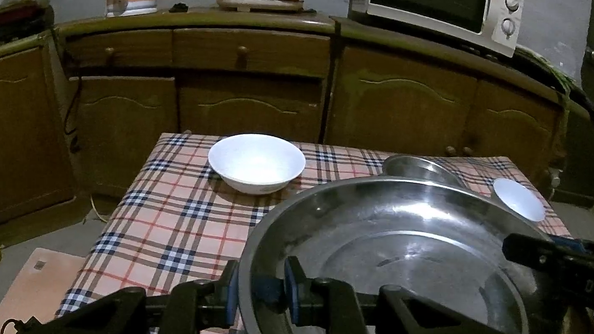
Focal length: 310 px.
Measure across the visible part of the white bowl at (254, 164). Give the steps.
Physical size ≈ 14.8 cm
Opposite edges: (209, 164), (305, 164)
Apparent size = 305 − 209 = 96 px
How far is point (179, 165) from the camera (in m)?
0.549
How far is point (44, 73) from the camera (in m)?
0.709
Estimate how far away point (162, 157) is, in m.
0.565
